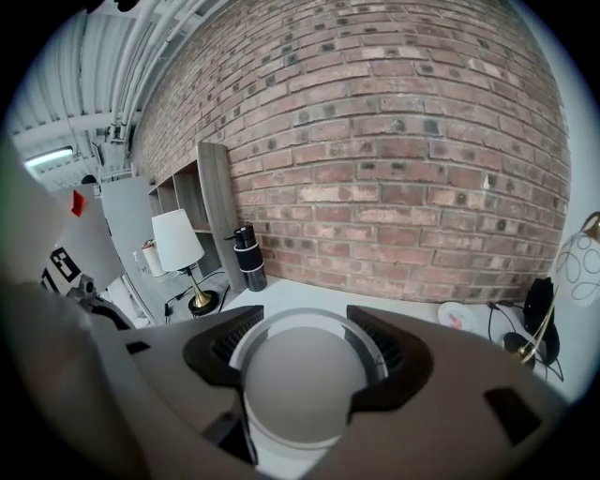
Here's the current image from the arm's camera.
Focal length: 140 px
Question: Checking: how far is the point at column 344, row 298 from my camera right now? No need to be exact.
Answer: Roughly 18 inches.

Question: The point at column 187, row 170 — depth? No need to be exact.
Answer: The point at column 187, row 170 sits about 19 inches away.

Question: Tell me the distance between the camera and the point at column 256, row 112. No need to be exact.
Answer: The camera is 15 inches from the point at column 256, row 112.

